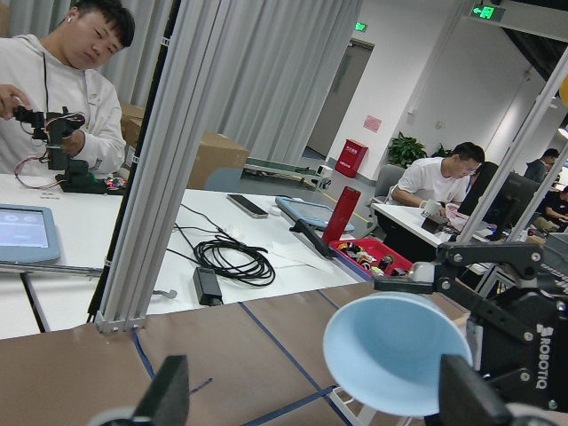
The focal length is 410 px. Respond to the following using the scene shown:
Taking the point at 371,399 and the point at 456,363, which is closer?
the point at 456,363

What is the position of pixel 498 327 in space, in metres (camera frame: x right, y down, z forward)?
(0.155, 0.083, 0.301)

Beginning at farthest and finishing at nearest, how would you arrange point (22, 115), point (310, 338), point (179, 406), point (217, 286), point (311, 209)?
point (311, 209), point (22, 115), point (217, 286), point (310, 338), point (179, 406)

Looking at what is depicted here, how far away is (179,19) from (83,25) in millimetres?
1031

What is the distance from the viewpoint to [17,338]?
1.759ft

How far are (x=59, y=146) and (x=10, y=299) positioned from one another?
53.6 cm

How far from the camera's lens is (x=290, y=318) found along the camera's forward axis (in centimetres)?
83.5

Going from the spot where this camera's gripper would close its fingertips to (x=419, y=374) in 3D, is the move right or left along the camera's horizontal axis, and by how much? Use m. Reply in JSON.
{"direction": "right", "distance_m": 0.085}

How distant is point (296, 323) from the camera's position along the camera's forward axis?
82.4 centimetres

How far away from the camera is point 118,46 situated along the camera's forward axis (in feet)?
4.437

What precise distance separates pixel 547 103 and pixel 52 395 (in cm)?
142.7

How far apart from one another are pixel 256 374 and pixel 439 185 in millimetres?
2568

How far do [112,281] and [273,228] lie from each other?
0.886m

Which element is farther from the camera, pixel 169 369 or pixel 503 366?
pixel 503 366

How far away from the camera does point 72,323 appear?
70.3 centimetres

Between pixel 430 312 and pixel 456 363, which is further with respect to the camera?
pixel 430 312

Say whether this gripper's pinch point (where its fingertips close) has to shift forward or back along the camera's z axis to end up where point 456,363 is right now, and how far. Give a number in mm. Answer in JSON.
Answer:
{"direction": "back", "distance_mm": 25}

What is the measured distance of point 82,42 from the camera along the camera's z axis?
4.286 feet

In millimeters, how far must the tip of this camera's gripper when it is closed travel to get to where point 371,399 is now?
163

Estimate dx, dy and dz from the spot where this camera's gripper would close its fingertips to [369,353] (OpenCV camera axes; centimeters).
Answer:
(5.2, 5.0, 15.9)

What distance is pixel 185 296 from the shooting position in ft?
2.922

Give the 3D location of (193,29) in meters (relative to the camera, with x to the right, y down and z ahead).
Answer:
(-0.103, -0.207, 0.459)

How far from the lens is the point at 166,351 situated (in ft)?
2.041

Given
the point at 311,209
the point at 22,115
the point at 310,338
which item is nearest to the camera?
the point at 310,338

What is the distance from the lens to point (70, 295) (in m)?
0.762

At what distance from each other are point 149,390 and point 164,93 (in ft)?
1.386

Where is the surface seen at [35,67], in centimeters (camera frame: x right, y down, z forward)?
(-82.8, -49.0, 135.8)
